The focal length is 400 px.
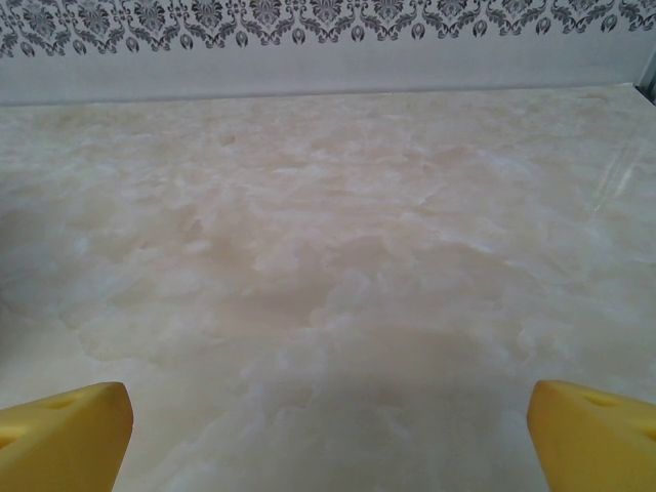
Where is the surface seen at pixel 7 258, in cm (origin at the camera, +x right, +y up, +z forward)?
(-21.0, -0.6, 26.1)

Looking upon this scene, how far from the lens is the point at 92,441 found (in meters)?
0.08

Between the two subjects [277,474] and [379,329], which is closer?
[277,474]

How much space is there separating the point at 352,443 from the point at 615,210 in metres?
0.22

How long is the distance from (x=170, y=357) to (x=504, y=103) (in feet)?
1.15

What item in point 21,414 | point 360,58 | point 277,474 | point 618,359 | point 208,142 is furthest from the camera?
point 360,58

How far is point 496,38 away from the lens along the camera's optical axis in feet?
1.30

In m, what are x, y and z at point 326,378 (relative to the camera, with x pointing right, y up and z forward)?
(-0.001, -0.060, 0.189)

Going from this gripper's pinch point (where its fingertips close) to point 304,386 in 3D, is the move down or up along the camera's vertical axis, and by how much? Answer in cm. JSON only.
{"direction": "down", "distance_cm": 2.8}

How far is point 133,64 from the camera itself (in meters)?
0.44

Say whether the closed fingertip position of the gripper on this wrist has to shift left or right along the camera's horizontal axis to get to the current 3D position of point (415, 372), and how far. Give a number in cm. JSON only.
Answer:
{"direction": "right", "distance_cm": 4.0}

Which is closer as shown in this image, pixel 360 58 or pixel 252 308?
pixel 252 308

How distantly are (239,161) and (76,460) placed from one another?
277mm

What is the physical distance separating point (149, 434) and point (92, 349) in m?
0.06

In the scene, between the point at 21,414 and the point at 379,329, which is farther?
the point at 379,329

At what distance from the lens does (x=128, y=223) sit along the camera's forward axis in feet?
0.92

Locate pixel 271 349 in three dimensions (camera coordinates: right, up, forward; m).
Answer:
(-0.029, -0.050, 0.202)

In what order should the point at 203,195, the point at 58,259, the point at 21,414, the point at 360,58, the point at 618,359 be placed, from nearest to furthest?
1. the point at 21,414
2. the point at 618,359
3. the point at 58,259
4. the point at 203,195
5. the point at 360,58

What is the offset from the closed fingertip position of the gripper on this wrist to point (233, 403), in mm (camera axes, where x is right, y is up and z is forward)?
(-44, -35, 90)

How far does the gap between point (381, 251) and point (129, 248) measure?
0.533 ft

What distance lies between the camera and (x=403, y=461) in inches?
6.38

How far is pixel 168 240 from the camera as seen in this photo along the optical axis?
0.868ft

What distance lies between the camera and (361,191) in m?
0.29

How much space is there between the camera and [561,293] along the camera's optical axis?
215 millimetres

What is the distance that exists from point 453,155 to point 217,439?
25.5 centimetres

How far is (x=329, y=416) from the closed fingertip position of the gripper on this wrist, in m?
0.09

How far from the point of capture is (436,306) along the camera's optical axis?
214mm
